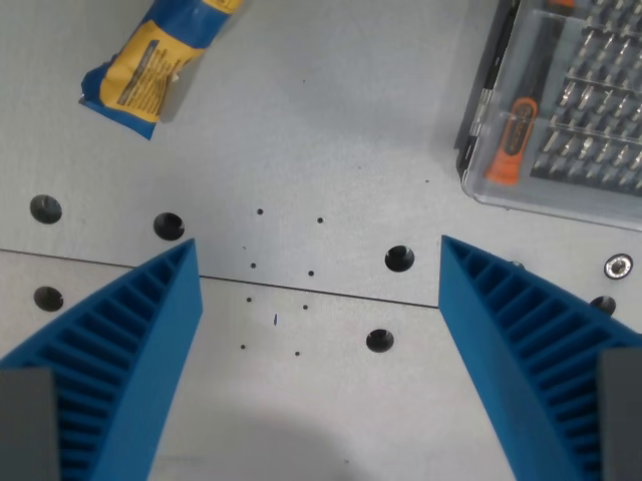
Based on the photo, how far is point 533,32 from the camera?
1.002 feet

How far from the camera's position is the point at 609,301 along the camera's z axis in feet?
1.30

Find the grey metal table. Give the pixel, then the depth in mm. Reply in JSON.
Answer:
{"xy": [321, 140], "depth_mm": 346}

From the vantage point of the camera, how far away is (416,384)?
0.42 meters

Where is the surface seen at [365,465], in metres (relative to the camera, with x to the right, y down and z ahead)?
(0.031, 0.164, 0.456)

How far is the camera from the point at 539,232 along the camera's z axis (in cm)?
37.4

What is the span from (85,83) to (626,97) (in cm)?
27.7

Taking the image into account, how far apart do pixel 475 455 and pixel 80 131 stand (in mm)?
349

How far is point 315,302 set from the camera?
1.290ft

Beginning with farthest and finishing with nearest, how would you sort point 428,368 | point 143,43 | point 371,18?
point 428,368 → point 371,18 → point 143,43

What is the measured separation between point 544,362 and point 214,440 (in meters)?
0.38

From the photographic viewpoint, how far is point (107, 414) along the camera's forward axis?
99 millimetres

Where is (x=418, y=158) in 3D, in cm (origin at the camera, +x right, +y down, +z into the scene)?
(5.5, -5.1, 35.1)

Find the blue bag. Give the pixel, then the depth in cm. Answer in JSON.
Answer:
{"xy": [161, 60], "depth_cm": 29.3}

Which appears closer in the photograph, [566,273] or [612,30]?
[612,30]

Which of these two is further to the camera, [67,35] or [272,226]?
[272,226]

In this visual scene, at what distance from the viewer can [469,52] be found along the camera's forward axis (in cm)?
32.5

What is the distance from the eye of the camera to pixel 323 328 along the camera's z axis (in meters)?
0.40

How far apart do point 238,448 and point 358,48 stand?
0.963 ft
